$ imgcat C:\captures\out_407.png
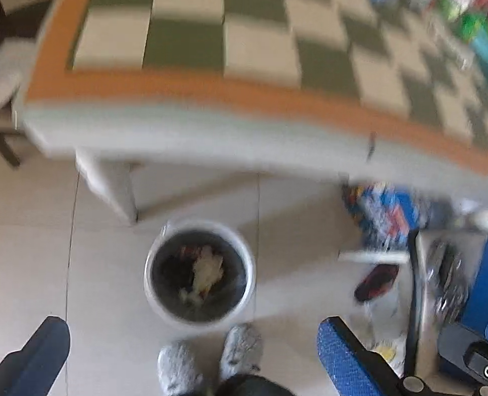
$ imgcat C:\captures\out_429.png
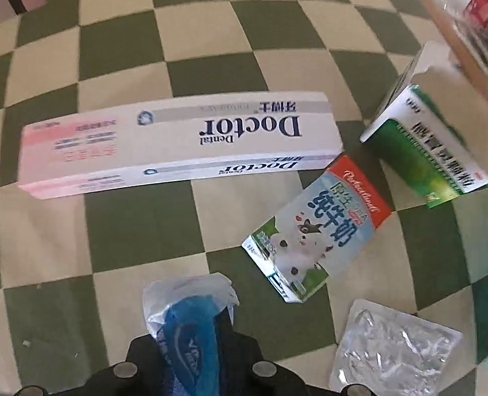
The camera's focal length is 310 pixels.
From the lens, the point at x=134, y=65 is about 32 cm away.
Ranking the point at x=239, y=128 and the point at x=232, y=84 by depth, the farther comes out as the point at x=232, y=84.
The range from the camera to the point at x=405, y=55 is 40 cm.
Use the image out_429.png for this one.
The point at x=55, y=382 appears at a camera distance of 22 cm.
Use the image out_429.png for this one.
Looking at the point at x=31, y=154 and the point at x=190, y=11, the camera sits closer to the point at x=31, y=154.
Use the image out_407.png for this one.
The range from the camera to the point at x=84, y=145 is 28 cm.
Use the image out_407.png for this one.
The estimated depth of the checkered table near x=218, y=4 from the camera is 29 cm.
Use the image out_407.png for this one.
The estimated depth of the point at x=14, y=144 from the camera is 86 cm.
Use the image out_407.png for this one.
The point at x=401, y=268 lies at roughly 113 cm from the camera.
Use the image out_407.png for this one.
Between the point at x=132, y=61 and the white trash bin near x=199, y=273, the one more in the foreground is the point at x=132, y=61.
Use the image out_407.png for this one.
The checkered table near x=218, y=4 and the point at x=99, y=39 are 13 cm apart.
